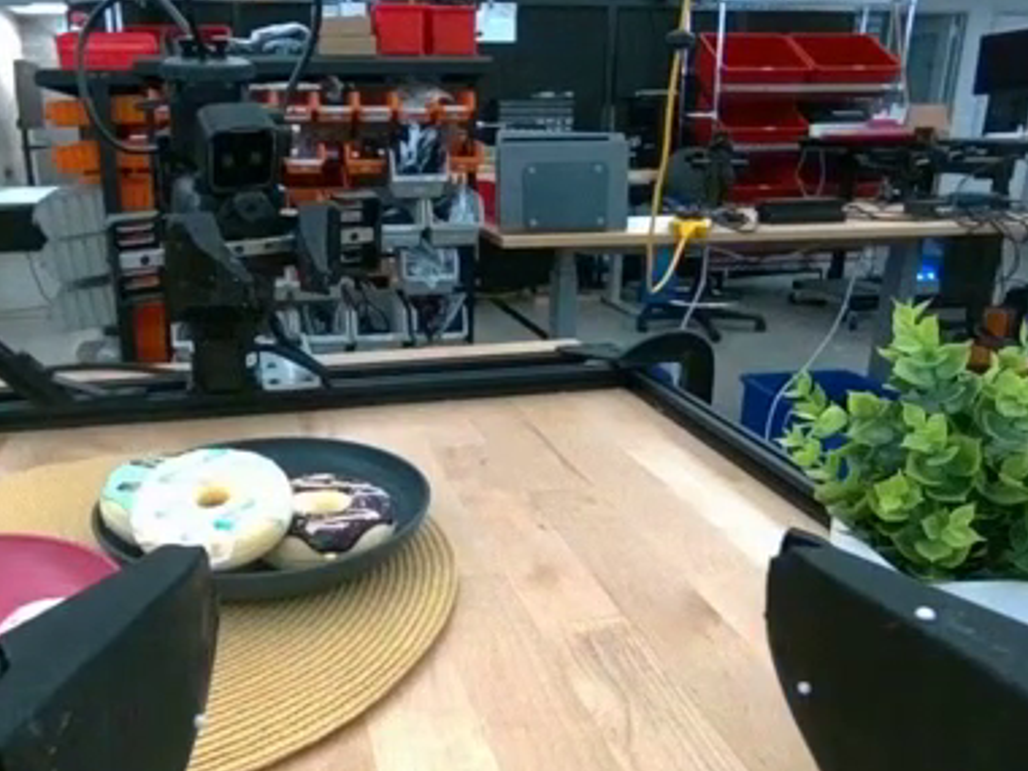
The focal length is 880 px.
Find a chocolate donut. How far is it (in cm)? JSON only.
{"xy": [344, 518], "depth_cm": 47.6}
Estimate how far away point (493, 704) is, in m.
0.379
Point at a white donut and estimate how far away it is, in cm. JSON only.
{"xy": [215, 496], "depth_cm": 46.8}
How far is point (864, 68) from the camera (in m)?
3.510
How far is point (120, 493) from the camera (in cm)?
50.7
